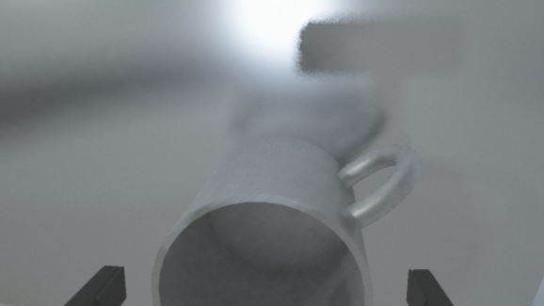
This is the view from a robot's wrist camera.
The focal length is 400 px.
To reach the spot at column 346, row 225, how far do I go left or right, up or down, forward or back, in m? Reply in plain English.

0.028 metres right, 0.009 metres up and 0.023 metres forward in the gripper frame.

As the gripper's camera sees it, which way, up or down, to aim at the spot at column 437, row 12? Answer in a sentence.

It has to go up to point at the spot at column 437, row 12.

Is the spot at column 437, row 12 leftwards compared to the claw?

No.

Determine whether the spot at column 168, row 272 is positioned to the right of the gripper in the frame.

No.

